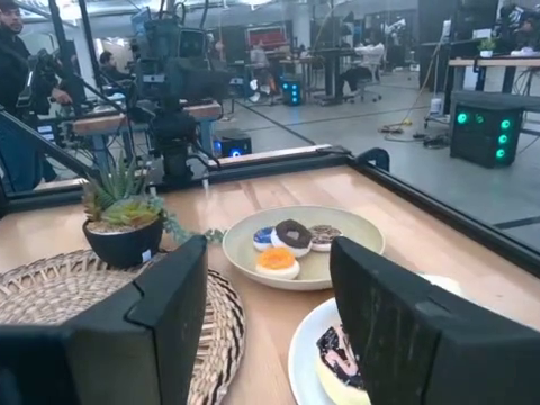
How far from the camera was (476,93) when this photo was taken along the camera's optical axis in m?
3.657

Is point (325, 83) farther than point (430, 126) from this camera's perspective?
Yes

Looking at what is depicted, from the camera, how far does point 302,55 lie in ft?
15.962

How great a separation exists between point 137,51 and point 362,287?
598 mm

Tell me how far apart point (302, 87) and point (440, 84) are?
1.703m

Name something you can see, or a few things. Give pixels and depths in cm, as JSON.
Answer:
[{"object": "mini donuts", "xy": [282, 253], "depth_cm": 43.1}]

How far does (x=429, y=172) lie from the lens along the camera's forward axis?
3380 mm

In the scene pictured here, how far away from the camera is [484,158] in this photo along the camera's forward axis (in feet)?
11.348

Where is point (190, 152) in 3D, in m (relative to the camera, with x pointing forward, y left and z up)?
(0.759, 0.169, 0.106)

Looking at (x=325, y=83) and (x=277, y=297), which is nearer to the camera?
(x=277, y=297)

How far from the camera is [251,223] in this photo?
0.522 meters

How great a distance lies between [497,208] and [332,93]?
292.4 centimetres

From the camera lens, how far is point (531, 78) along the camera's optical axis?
377.7cm

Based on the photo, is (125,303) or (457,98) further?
(457,98)

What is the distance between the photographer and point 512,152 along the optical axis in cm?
340.2

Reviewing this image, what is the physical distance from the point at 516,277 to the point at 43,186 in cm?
86.7

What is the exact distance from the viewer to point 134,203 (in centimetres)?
44.5

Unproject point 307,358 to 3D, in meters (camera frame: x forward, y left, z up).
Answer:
(0.298, -0.029, -0.125)
